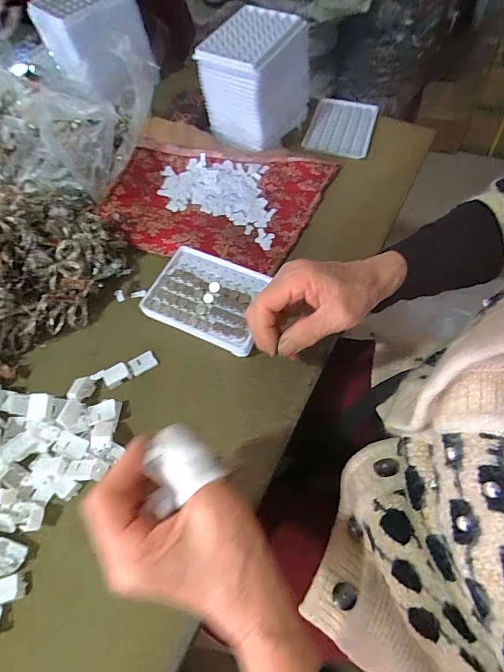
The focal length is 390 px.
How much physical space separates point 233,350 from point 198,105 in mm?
423

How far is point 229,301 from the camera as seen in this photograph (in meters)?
0.42

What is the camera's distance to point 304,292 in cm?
30.9

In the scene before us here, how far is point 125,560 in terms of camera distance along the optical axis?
0.20 m

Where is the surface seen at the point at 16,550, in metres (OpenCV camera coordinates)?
(-0.199, 0.181, 0.333)

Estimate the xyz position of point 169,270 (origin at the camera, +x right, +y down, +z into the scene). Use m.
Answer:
(-0.094, -0.074, 0.446)

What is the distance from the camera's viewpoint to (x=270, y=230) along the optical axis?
50.2 centimetres

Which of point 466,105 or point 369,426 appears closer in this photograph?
point 369,426

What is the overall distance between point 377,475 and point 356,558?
0.08m

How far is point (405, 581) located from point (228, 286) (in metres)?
0.32

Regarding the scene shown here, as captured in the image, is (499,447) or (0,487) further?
(0,487)

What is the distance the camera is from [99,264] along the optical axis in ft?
1.48

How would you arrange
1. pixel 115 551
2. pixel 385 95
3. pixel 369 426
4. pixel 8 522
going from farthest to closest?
pixel 385 95 → pixel 369 426 → pixel 8 522 → pixel 115 551

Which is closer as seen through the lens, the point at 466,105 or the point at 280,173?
the point at 280,173

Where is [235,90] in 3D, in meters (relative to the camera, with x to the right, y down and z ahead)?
(-0.021, -0.320, 0.513)

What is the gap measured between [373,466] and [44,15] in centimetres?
73.7

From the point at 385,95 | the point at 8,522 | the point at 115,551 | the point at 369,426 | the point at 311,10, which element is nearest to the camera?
the point at 115,551

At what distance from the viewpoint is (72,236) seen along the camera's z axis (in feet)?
1.47

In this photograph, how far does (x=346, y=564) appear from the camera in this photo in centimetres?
36.8

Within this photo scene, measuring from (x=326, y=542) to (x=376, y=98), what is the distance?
5.743 ft

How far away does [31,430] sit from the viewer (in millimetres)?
365

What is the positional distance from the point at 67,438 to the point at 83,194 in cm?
32.5

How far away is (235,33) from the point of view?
0.50 meters
